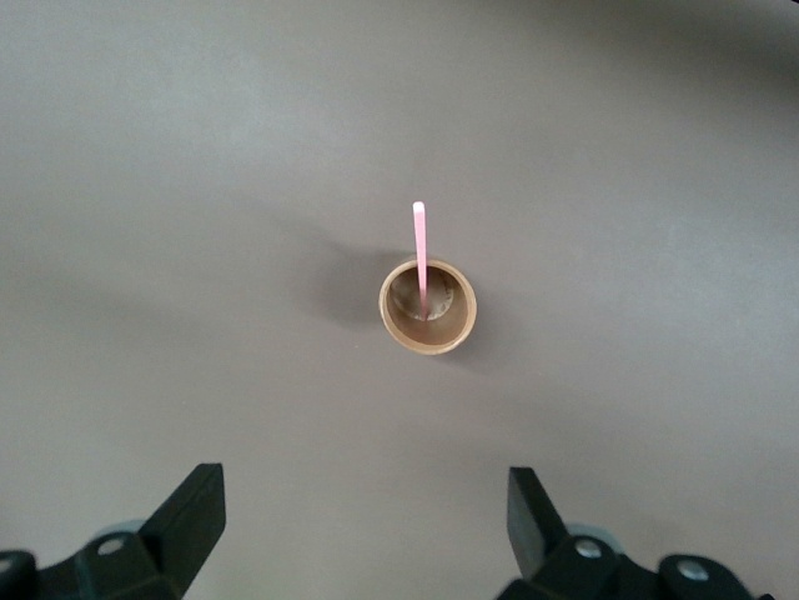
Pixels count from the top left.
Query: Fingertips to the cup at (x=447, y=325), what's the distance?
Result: 0.320 metres.
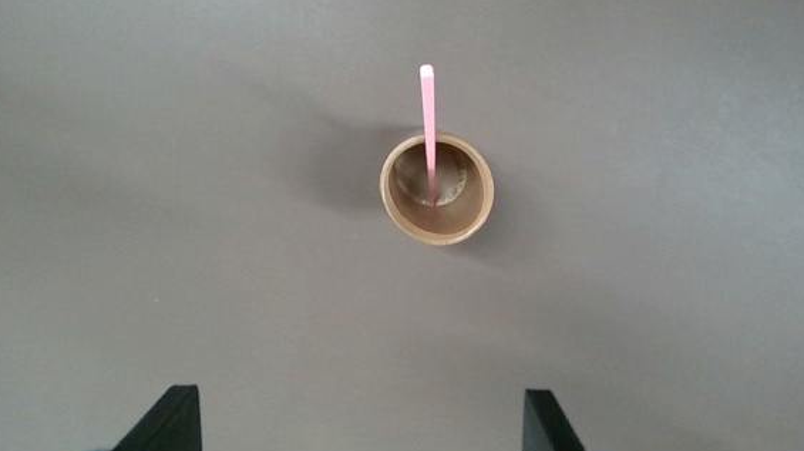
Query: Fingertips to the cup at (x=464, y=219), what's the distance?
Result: 0.280 metres.
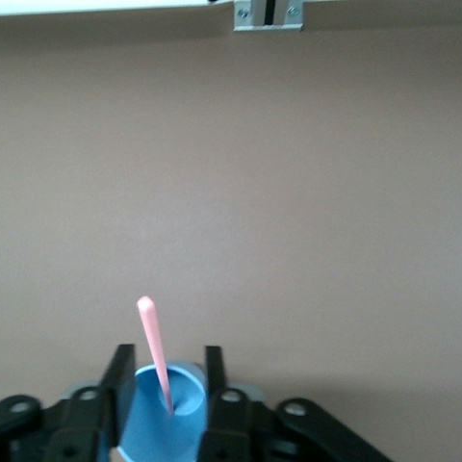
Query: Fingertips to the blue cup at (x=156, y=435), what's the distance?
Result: 0.178 metres.
